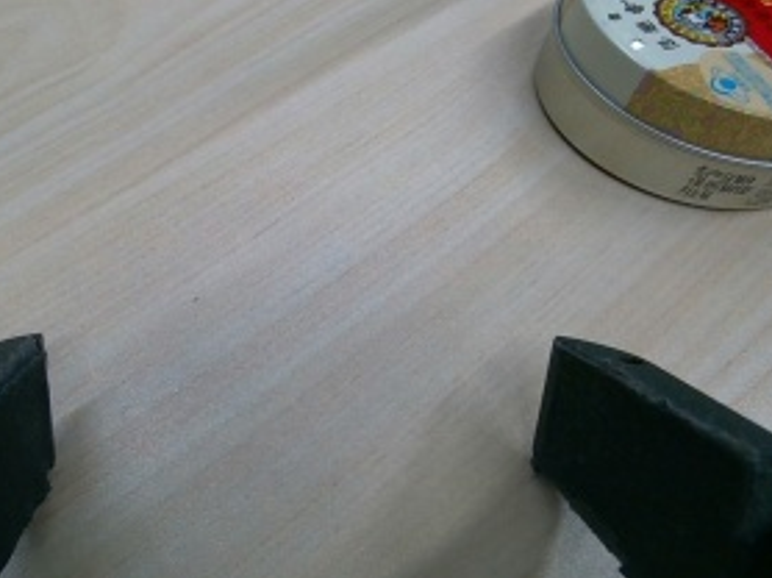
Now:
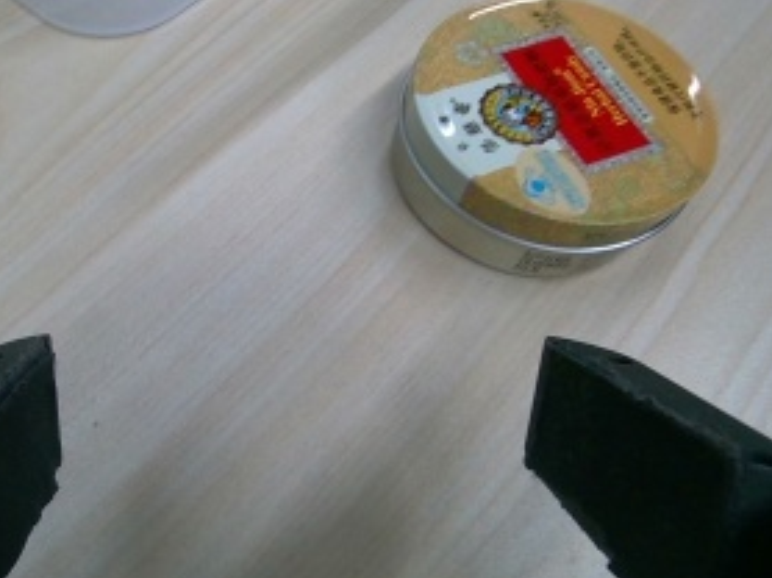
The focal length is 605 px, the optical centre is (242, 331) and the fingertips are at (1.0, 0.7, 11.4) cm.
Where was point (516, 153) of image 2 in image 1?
[700, 53]
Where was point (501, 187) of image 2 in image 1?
[683, 82]
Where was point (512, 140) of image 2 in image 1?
[694, 41]
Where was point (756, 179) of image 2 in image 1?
out of view
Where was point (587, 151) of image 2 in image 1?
out of view
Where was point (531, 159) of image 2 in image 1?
[718, 59]
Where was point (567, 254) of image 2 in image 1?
[755, 169]
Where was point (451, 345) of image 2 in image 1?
[601, 267]
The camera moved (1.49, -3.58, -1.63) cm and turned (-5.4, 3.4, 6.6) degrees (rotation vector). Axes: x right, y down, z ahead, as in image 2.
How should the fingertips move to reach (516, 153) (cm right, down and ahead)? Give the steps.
Match in image 1: (700, 53)
Lens distortion: small
Corrected for the turn = (700, 53) rotated by (5.4, -3.4, -6.6) degrees = (630, -56)
Disparity in y = -56 − 153 = -209 px
Pixels from centre = -56 − 331 = -387 px
Depth = (focal length × move down − pixels from centre × move ahead) / disparity = (605 × (-3.58) − (-387) × (-1.63)) / (-209) = (-2165.9 − 630.81) / (-209) = -2796.71 / (-209) = 13.4 cm
Right of the camera = (x − centre x) × depth / focal length = (516 − 242) × 13.4 / 605 = 6.1 cm
Down from the camera = (y − centre y) × depth / focal length = (153 − 331) × 13.4 / 605 = -3.9 cm
From the fingertips = (right, down, depth) − fingertips = (6.1, -3.9, 13.4) − (1.0, 0.7, 11.4) = (5.1, -4.6, 2.0) cm
Would closing now pinch that exact spot? no
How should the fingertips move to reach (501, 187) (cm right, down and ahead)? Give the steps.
Match in image 1: (683, 82)
Lens distortion: small
Corrected for the turn = (683, 82) rotated by (5.4, -3.4, -6.6) degrees = (615, -24)
Disparity in y = -24 − 187 = -211 px
Pixels from centre = -24 − 331 = -355 px
Depth = (focal length × move down − pixels from centre × move ahead) / disparity = (605 × (-3.58) − (-355) × (-1.63)) / (-211) = (-2165.9 − 578.65) / (-211) = -2744.55 / (-211) = 13.0 cm
Right of the camera = (x − centre x) × depth / focal length = (501 − 242) × 13.0 / 605 = 5.6 cm
Down from the camera = (y − centre y) × depth / focal length = (187 − 331) × 13.0 / 605 = -3.1 cm
From the fingertips = (right, down, depth) − fingertips = (5.6, -3.1, 13.0) − (1.0, 0.7, 11.4) = (4.6, -3.8, 1.6) cm
Would closing now pinch that exact spot? no
